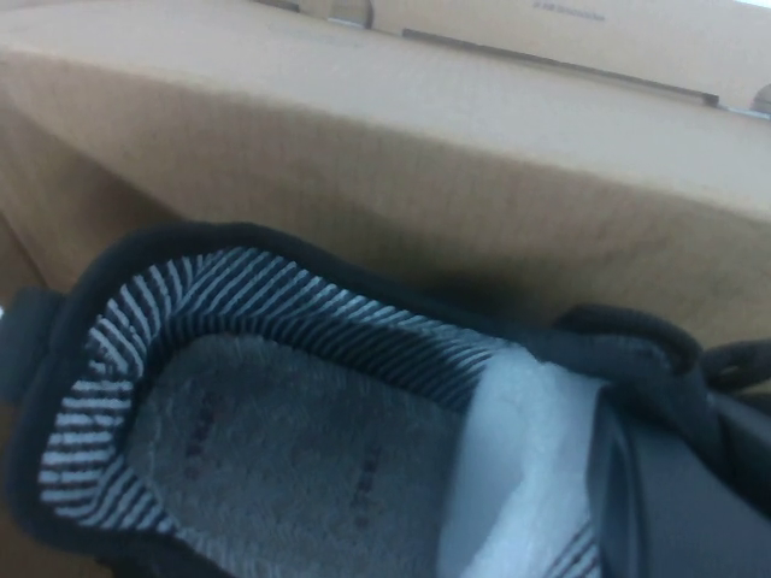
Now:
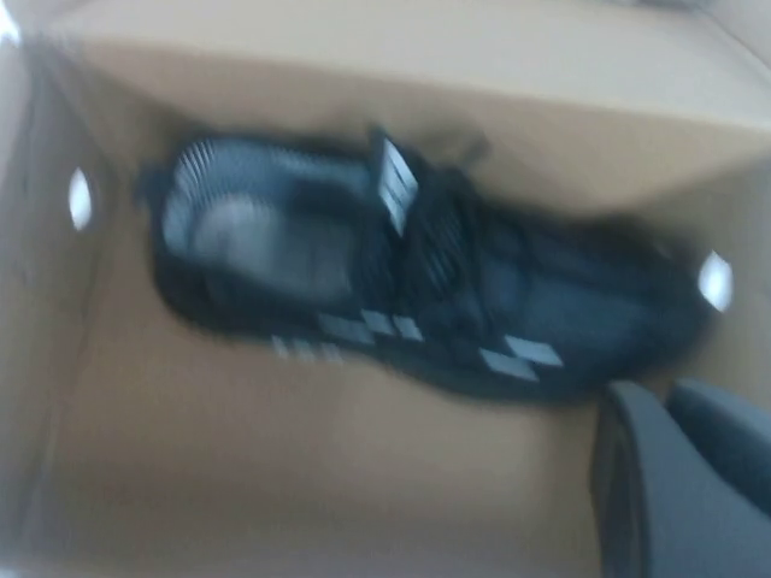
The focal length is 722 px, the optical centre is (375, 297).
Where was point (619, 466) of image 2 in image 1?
on the gripper
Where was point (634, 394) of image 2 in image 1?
on the gripper
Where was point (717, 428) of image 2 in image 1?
on the gripper
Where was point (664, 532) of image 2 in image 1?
on the gripper
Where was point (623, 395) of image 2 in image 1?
on the gripper
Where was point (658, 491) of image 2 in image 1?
on the gripper
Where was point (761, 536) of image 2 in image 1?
on the gripper
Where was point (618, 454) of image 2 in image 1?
on the gripper
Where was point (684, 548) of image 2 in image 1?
on the gripper
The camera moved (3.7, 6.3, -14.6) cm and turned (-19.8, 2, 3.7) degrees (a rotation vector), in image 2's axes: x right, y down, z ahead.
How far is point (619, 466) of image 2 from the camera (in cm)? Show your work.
In image 1: it moves with the camera, so can't triangulate
Depth by eye ≈ 10.7 cm
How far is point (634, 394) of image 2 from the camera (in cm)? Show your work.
In image 1: it moves with the camera, so can't triangulate
Depth by eye ≈ 11.0 cm
